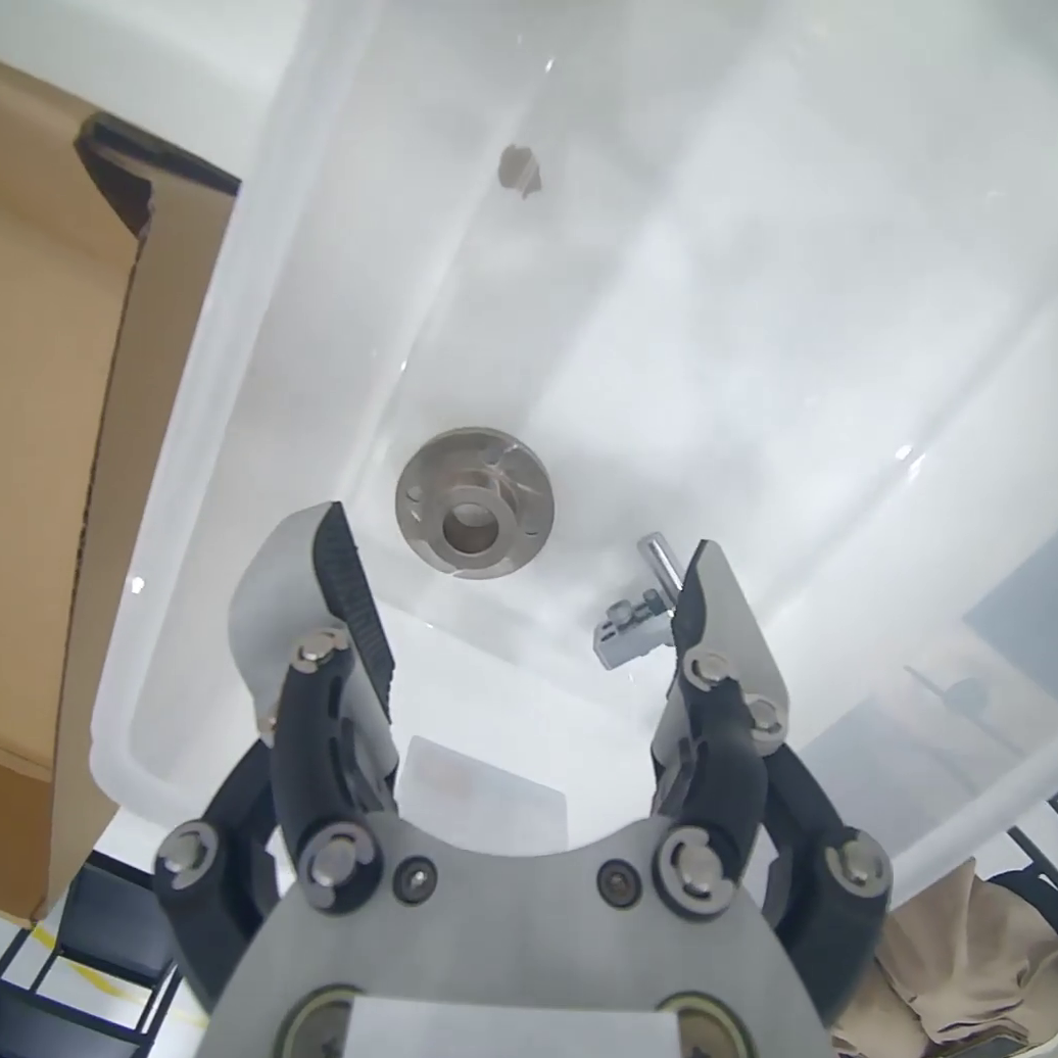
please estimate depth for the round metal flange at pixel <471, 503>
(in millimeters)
Approximately 164 millimeters.
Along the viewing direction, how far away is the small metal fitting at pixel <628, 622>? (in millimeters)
Its depth is about 187 millimeters.
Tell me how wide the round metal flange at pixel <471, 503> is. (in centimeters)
Maybe 5.4 centimeters.
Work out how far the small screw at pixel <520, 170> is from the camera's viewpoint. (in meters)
0.134 meters.
